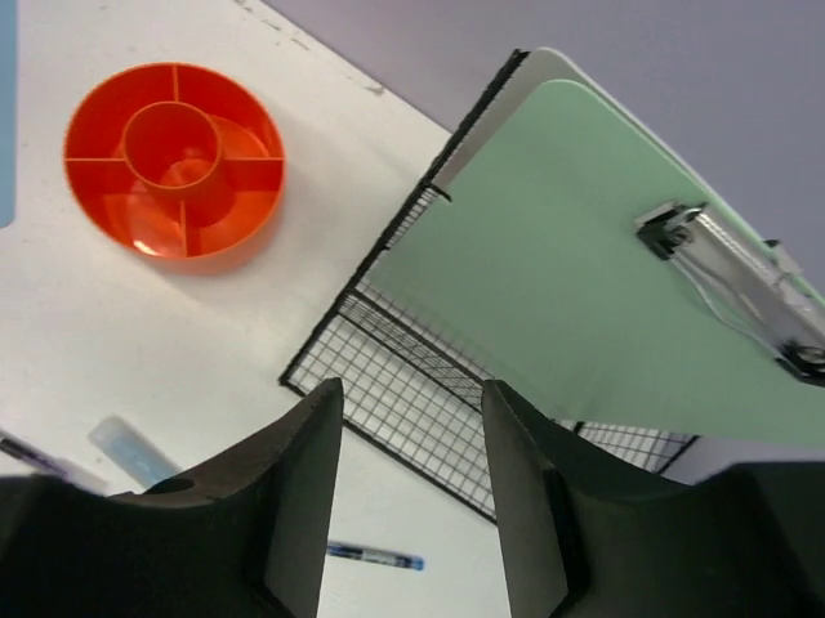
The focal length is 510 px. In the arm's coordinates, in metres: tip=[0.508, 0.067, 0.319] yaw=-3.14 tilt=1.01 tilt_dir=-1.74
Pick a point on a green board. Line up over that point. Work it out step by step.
Green board: at (580, 258)
Going straight down, the gripper lands at: (320, 389)
Offset right in the image ≈ 0.091 m
Offset up in the image ≈ 0.058 m
Image right, in the arm's axes = (cos(yaw), sin(yaw)) = (cos(-3.14), sin(-3.14)) = (-1.000, -0.002)
Image up, in the arm's axes = (-sin(yaw), cos(yaw)) = (0.002, -1.000)
Move = offset right × image right + offset up × image up = 0.091 × (-1.000, -0.002) + 0.058 × (0.002, -1.000) = (-0.091, -0.058) m
New position = tip + move = (0.508, 0.067) + (-0.091, -0.058) = (0.417, 0.009) m
Distance to move = √((-0.091)² + (-0.058)²) = 0.108 m
Lined up already (within 0.02 m)? 0.108 ≥ 0.02, so no
